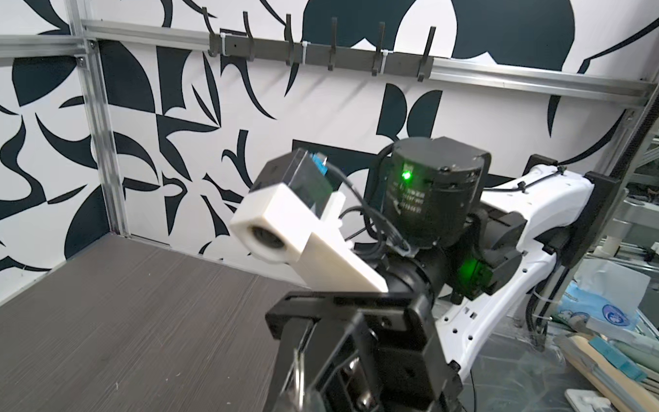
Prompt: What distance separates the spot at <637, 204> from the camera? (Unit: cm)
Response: 58.7 cm.

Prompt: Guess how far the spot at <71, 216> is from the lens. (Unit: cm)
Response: 71.5 cm.

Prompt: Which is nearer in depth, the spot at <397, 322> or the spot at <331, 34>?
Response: The spot at <397, 322>.

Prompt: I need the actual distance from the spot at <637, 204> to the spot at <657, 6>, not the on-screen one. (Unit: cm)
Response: 27.0 cm.

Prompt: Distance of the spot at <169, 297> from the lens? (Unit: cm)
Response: 63.9 cm.

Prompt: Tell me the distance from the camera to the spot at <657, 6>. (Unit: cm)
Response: 51.6 cm.

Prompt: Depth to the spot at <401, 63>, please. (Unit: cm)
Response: 56.8 cm.

